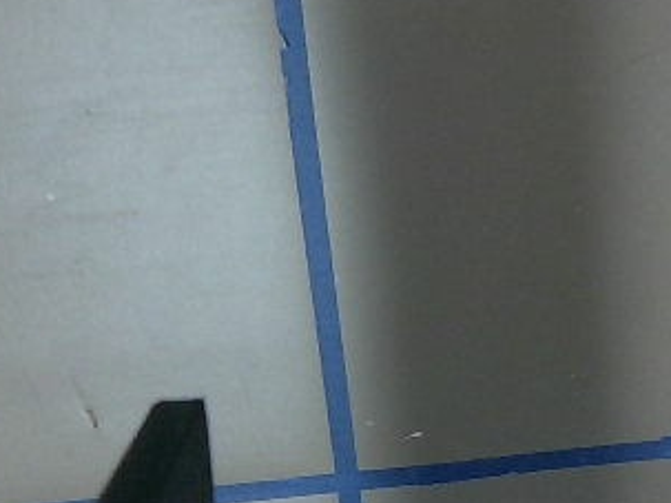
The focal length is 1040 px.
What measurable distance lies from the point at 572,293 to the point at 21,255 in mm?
226

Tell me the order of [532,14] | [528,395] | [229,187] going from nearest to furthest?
1. [532,14]
2. [229,187]
3. [528,395]

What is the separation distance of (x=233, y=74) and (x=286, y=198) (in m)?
0.054

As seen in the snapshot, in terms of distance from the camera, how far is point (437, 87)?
0.400 meters

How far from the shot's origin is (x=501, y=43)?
39.1 centimetres

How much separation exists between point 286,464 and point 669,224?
19.6cm

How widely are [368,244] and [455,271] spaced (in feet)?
0.124

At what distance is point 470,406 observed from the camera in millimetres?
455

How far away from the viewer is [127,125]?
41.1 centimetres

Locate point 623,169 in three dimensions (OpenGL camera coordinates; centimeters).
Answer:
(11.6, 3.3, -41.0)

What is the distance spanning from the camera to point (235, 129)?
0.410 meters

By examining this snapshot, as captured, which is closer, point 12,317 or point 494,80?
point 494,80

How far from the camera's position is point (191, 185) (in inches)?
16.53

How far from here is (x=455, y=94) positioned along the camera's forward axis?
400 mm

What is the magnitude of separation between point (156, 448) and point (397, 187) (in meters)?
0.291

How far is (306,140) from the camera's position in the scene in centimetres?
41.0

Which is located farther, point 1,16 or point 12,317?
point 12,317

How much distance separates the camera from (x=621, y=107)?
39.9cm

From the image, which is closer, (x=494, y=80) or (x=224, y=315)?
(x=494, y=80)

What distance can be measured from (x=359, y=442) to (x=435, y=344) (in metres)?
0.057

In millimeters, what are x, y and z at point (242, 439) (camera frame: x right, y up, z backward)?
(-39, -81, -466)

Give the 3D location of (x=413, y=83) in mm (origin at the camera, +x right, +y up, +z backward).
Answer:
(30, 65, -399)

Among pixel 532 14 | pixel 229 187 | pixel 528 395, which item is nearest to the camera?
pixel 532 14
